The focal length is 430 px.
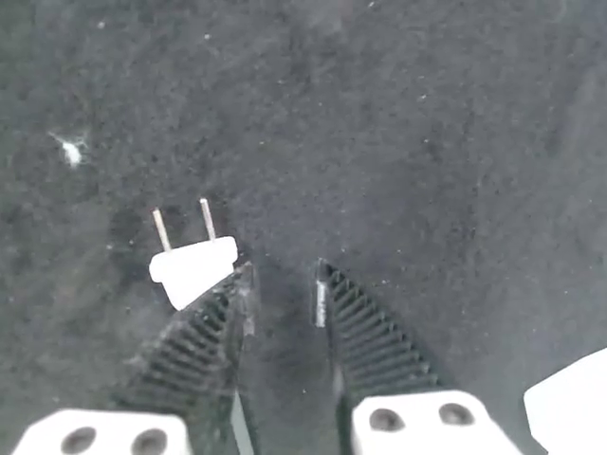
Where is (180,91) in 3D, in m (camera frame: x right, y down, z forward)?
(-0.031, -0.034, 0.115)

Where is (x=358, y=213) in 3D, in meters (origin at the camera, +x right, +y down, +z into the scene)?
(0.020, -0.002, 0.139)

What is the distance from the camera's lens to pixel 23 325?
11.8 cm

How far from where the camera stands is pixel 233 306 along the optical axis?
0.106m

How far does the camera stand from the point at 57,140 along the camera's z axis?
4.31 inches

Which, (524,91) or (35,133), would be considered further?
(524,91)

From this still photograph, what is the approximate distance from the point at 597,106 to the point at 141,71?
0.506 ft

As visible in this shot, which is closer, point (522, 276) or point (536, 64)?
point (536, 64)

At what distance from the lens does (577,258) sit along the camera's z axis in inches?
6.72

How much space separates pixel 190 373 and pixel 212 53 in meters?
0.080

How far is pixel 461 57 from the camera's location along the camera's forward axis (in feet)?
0.446

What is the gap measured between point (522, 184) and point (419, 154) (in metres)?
0.044

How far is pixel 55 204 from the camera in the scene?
11.3 cm

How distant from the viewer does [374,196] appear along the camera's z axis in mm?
139

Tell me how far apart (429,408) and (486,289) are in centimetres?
9.8

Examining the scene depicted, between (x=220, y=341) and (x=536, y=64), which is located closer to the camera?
(x=220, y=341)

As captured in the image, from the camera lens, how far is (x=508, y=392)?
0.178 metres
